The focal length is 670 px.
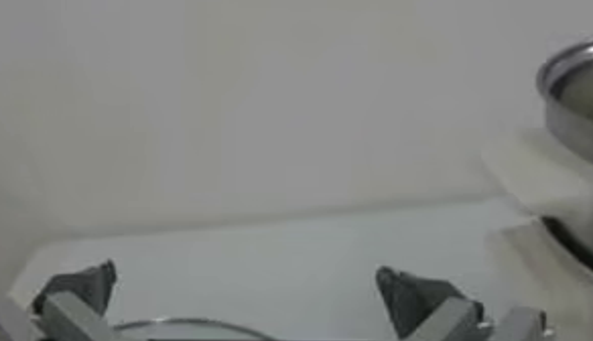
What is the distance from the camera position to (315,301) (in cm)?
60.8

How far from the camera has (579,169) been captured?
0.327 metres

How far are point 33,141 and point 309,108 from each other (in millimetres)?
318

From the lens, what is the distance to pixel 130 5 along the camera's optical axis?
0.678m

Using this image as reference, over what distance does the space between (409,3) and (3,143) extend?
478 millimetres

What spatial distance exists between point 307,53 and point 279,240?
19.7cm

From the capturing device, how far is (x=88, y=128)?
2.405 feet

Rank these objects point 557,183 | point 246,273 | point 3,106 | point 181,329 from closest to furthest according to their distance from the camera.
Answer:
point 557,183 → point 181,329 → point 246,273 → point 3,106

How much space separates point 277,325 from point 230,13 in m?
0.313

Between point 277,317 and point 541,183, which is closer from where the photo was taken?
point 541,183

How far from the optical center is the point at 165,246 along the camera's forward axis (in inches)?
28.58

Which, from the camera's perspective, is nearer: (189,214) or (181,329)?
(181,329)

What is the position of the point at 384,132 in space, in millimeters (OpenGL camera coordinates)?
(92, 41, -724)

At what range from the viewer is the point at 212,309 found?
0.614m

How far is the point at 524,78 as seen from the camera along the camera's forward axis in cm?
69.8

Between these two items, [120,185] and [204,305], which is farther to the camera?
[120,185]

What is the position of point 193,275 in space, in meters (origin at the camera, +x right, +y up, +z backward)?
(-0.104, -0.103, -0.668)

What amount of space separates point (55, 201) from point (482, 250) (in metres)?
0.472

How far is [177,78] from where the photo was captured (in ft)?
2.321

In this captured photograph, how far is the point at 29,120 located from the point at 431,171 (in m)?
0.451

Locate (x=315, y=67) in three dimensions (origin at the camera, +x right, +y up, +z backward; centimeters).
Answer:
(1.8, 10.8, -70.0)

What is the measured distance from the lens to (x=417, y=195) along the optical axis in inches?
29.53

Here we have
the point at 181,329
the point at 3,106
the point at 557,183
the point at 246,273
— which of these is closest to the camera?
the point at 557,183
